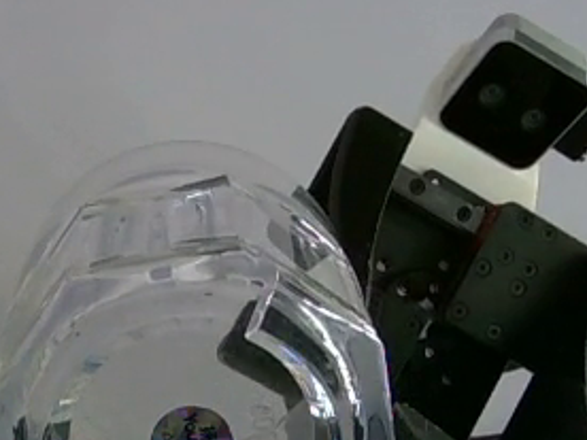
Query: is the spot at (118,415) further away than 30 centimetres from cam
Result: No.
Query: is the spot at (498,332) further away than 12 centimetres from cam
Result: Yes.
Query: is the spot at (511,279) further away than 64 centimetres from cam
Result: No.
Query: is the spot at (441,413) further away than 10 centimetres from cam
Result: Yes.
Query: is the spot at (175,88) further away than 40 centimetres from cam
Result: Yes.
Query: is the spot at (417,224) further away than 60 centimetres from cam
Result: No.
